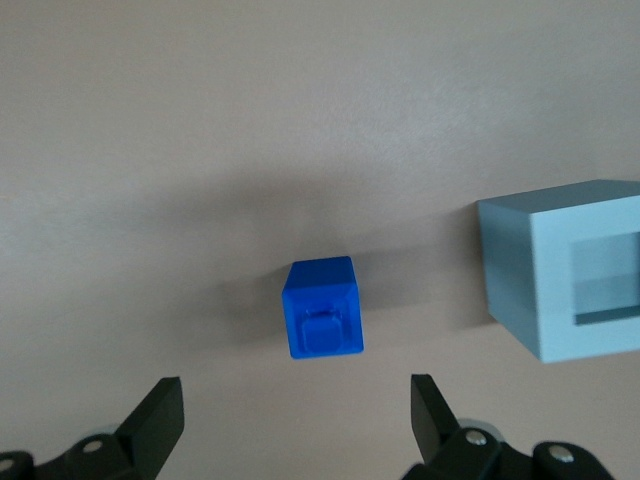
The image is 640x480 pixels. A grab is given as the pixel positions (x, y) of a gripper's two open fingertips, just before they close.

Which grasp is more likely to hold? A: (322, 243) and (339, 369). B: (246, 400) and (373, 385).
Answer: A

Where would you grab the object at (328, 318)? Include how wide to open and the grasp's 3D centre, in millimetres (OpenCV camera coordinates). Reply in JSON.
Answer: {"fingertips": [[272, 315], [376, 303]], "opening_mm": 68, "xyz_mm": [0, 45, 251]}

